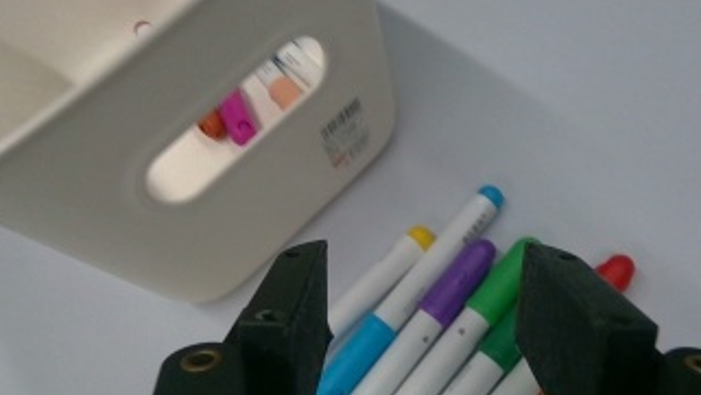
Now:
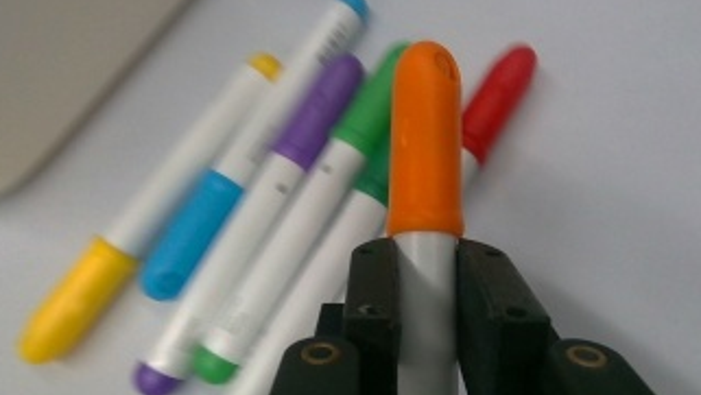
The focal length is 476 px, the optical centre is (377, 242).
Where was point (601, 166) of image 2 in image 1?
hidden
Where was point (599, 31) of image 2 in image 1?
[691, 247]
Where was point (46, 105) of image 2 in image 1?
[265, 247]
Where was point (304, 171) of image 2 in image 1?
[443, 329]
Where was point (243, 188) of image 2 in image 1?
[397, 332]
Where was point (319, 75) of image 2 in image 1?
[462, 252]
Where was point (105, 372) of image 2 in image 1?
out of view
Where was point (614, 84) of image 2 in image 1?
[699, 294]
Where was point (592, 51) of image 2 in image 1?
[683, 263]
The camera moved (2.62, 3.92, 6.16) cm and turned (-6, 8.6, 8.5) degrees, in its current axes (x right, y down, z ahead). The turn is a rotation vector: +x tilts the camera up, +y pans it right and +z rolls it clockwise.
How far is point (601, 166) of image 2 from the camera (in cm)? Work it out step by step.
In image 1: hidden, so can't triangulate
Depth: about 16.5 cm
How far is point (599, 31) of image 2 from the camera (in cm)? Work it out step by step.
In image 1: (691, 247)
Lens distortion: small
Without the rotation = (691, 247) rotated by (6, -8.6, -8.5) degrees = (593, 161)
Shift in y = 161 - 31 = 130 px
Pixels from centre = 161 - 242 = -81 px
Depth = (focal length * move down - pixels from centre * move ahead) / shift = (476 * 3.92 - (-81) * 6.16) / 130 = (1865.92 - (-498.96)) / 130 = 2364.88 / 130 = 18.2 cm
